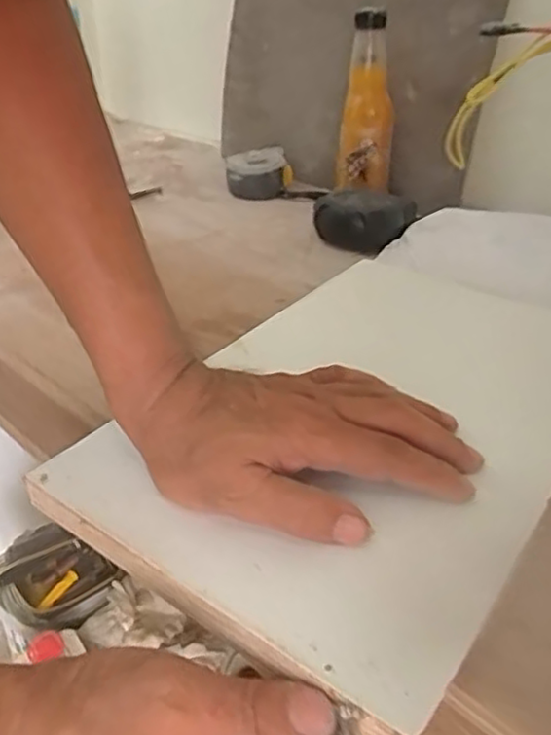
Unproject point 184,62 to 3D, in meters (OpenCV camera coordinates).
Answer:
(-0.120, -0.400, 0.847)

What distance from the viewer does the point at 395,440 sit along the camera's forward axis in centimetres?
32.3

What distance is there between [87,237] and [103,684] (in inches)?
7.22

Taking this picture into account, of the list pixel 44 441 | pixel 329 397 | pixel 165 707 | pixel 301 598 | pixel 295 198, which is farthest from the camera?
pixel 295 198

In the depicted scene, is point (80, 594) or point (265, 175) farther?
point (80, 594)

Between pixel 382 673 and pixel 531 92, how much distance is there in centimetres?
67.4

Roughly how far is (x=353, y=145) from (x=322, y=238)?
0.103 metres

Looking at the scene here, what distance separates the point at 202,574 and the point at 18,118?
0.684 feet

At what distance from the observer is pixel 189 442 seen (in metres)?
0.315

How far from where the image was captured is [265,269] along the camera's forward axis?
1.948 ft

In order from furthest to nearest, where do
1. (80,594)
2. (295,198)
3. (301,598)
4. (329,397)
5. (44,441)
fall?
(80,594) > (295,198) > (44,441) > (329,397) > (301,598)

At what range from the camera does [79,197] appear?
0.957ft

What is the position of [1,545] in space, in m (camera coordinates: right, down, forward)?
(-0.525, 0.335, 1.286)

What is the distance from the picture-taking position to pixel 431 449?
0.330m

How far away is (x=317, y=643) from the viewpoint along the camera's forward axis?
0.265 meters

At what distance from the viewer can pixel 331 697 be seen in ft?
0.823

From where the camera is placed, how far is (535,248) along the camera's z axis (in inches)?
23.41

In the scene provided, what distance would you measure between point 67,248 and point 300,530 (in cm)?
16.3

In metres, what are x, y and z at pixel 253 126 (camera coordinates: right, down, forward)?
(-0.028, -0.303, 0.816)

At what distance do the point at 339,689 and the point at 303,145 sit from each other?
648mm

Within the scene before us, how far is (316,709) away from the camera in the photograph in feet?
0.825

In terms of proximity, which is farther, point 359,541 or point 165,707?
point 359,541

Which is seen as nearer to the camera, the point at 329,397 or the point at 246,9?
the point at 329,397
